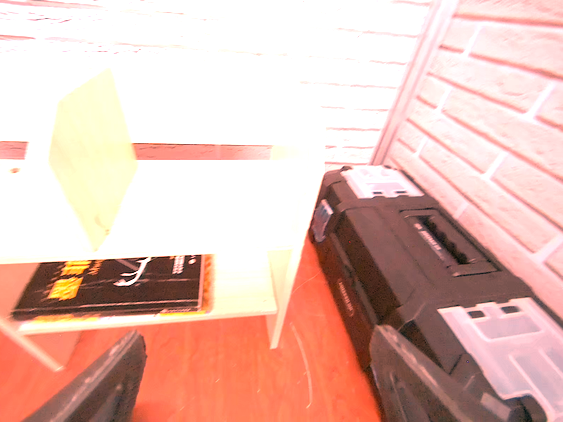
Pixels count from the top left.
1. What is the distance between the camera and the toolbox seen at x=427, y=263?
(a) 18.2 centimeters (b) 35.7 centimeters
(b)
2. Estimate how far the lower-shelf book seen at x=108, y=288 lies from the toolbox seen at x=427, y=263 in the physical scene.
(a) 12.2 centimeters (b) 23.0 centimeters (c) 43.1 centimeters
(c)
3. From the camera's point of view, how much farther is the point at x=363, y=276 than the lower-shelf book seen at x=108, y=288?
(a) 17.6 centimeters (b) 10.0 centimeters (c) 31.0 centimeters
(b)
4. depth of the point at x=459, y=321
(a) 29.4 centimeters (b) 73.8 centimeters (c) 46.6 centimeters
(a)
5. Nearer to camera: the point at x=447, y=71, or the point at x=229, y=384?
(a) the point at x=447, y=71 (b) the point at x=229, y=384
(b)
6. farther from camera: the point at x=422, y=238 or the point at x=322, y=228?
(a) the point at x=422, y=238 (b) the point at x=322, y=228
(b)
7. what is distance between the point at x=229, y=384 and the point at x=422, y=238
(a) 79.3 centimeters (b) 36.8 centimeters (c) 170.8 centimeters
(b)
